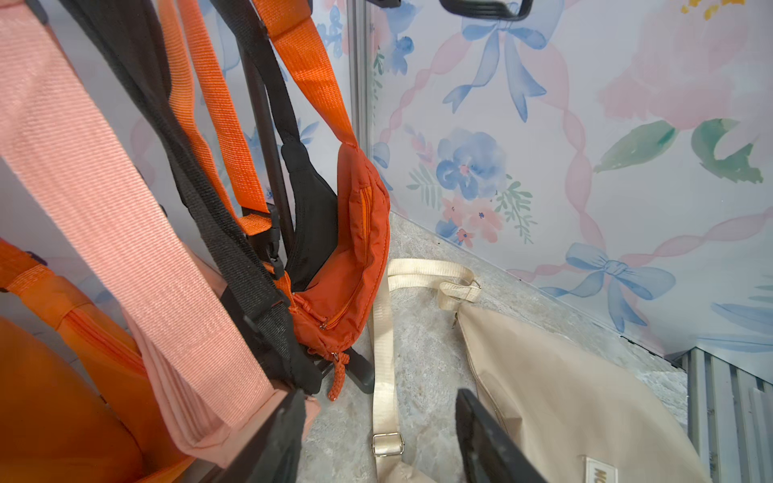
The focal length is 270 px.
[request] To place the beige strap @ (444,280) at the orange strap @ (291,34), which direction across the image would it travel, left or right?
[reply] left
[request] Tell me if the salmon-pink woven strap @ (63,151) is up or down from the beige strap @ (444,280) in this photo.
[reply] up
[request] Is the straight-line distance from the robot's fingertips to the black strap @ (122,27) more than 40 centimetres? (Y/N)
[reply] N
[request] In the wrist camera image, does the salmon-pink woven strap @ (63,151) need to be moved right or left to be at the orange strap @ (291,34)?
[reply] right
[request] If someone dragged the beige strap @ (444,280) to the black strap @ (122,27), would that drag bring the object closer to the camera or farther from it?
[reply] closer
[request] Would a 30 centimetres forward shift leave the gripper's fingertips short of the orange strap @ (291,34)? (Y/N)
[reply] N
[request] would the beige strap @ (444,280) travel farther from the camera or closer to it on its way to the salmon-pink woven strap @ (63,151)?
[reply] closer
